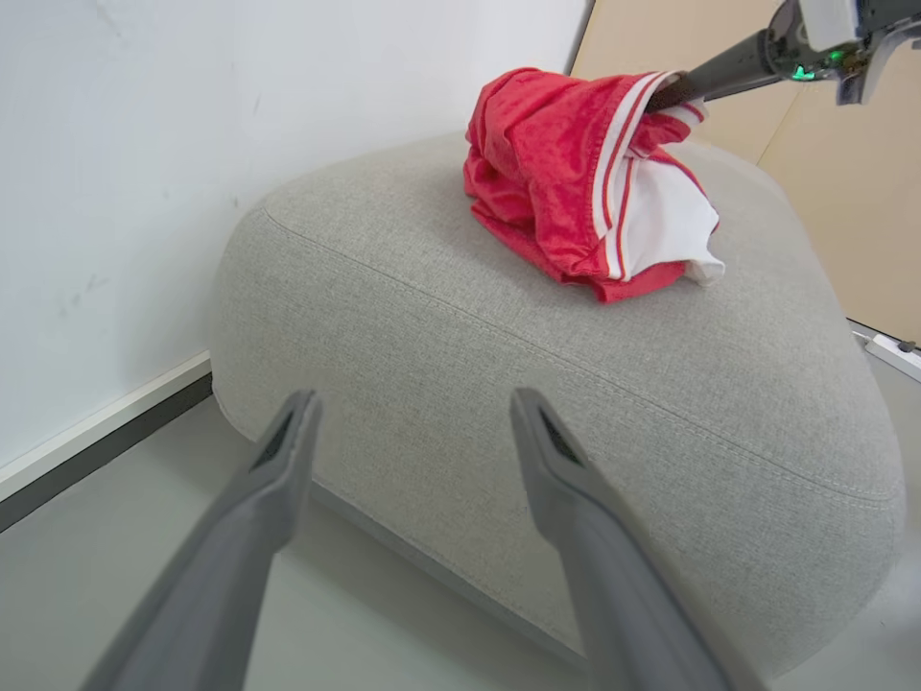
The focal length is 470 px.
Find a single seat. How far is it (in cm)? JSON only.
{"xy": [556, 384], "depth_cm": 30.3}
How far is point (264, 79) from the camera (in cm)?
48.9
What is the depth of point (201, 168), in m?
0.48
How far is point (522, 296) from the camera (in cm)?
32.7
